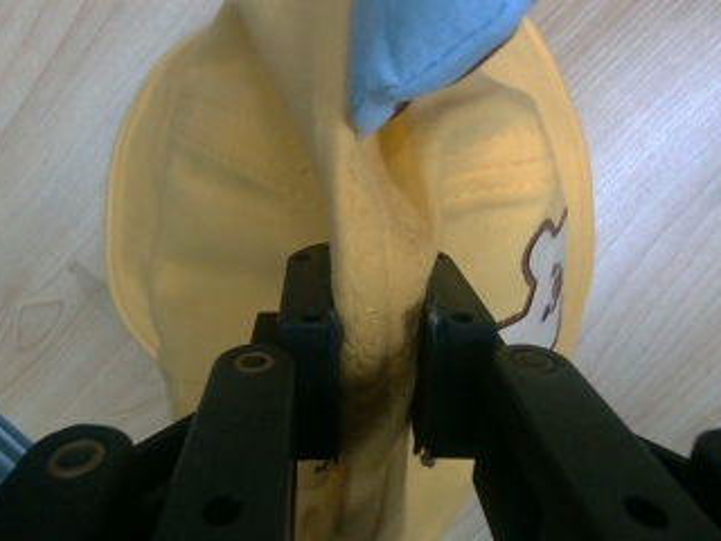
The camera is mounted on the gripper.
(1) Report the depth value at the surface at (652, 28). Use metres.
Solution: That's 0.191 m.
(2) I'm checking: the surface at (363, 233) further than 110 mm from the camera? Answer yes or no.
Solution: No
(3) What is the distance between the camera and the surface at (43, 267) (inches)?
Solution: About 8.0 in.
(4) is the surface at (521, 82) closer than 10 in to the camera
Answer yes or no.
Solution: Yes
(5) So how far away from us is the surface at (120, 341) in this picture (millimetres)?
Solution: Looks like 209 mm.
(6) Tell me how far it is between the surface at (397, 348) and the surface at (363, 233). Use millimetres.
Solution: Somewhere around 21 mm.
